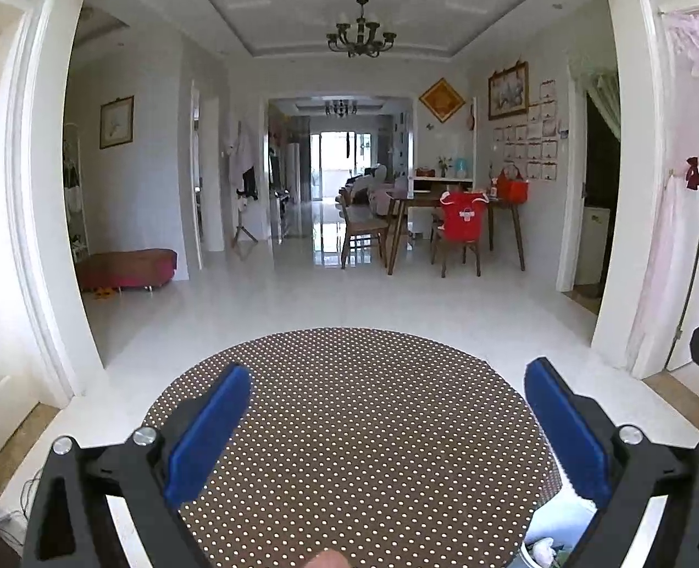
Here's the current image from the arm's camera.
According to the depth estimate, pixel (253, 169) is 4.4 meters from the camera.
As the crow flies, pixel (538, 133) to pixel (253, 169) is 3.6 meters.
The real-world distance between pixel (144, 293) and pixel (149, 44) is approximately 2.6 meters.
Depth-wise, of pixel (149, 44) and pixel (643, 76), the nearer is pixel (643, 76).
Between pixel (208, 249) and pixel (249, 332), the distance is 2.4 meters.
